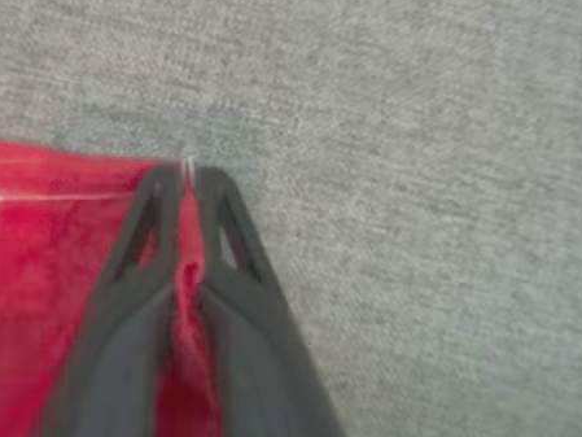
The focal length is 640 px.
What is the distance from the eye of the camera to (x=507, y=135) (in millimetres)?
113

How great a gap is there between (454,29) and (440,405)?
0.061 meters

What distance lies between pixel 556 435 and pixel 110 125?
87 millimetres

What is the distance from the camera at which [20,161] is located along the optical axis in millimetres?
94

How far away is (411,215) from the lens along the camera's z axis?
110 mm

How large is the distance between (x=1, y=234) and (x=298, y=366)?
0.170 ft

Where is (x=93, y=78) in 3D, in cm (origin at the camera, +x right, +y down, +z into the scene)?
(-3.2, -2.3, 9.9)

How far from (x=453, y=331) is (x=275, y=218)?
33 mm

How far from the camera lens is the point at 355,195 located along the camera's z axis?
108 mm

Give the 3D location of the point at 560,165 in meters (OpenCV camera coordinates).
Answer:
(0.043, -0.009, 0.115)

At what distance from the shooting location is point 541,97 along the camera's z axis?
0.113 m

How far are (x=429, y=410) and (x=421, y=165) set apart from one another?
0.039 metres

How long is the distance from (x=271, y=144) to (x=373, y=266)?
0.084ft

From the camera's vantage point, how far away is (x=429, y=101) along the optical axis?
110 millimetres

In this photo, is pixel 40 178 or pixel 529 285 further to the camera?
pixel 529 285

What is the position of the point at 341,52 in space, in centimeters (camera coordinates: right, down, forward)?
(0.8, -2.7, 10.7)

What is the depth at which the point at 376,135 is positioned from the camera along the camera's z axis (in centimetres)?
10.9

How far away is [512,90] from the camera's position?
11.2 centimetres

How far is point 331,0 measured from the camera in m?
0.106
